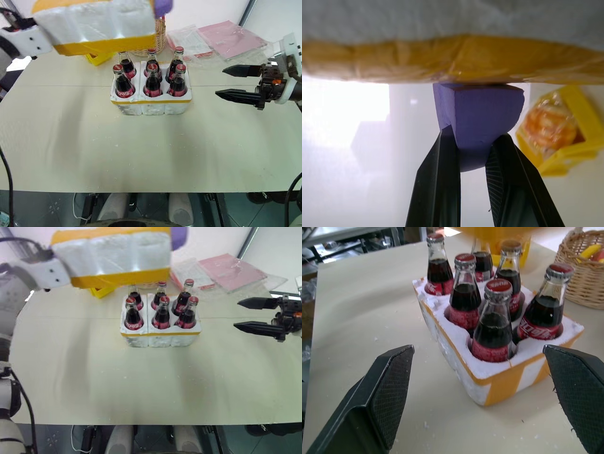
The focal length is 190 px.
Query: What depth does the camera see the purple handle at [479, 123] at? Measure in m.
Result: Roughly 0.067 m.
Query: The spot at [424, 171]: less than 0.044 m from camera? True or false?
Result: False.
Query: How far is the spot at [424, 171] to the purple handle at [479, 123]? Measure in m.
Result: Roughly 0.025 m.
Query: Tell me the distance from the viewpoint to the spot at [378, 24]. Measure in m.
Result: Roughly 0.050 m.
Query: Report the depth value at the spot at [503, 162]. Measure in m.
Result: Roughly 0.067 m.
